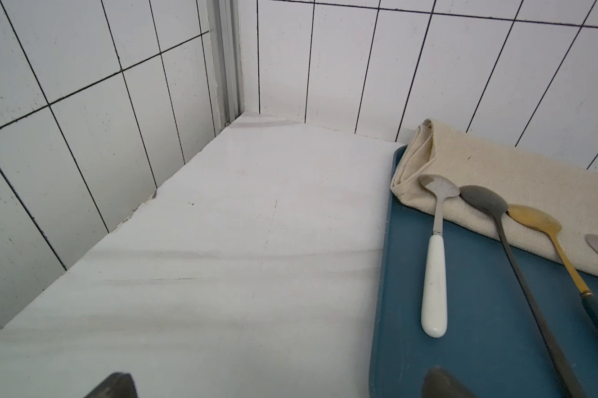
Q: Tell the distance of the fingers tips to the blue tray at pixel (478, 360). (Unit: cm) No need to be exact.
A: Approximately 17 cm
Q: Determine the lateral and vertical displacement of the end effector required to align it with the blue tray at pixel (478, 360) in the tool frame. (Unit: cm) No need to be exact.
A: Right 14 cm, then down 8 cm
